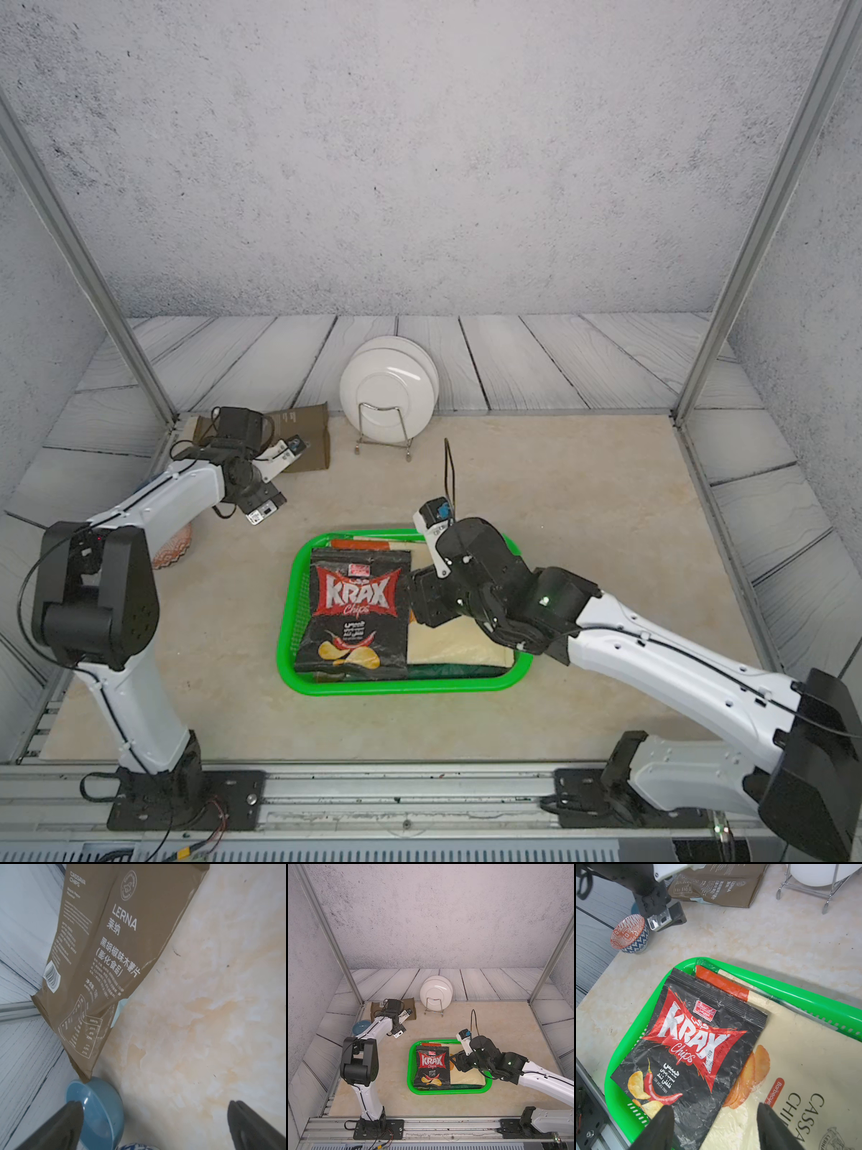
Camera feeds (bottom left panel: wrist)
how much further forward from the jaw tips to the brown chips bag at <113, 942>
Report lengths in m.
0.137

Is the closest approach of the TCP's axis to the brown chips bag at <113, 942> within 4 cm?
No

